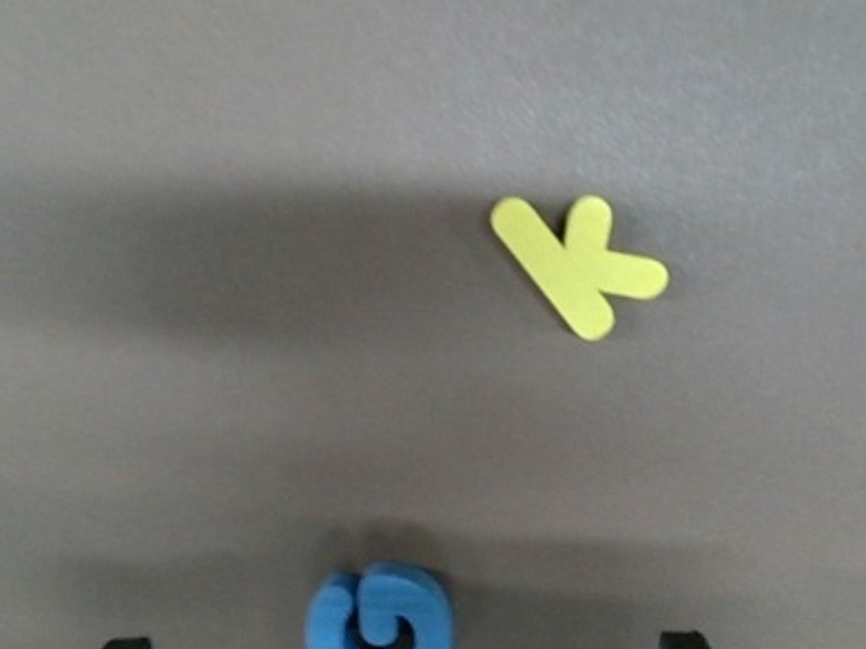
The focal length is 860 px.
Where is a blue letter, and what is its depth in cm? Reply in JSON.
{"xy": [379, 634], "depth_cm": 18.5}
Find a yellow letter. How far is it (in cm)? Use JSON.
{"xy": [579, 258], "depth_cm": 17.2}
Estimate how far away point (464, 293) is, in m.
0.178
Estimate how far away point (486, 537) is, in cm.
18.7
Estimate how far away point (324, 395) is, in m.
0.183
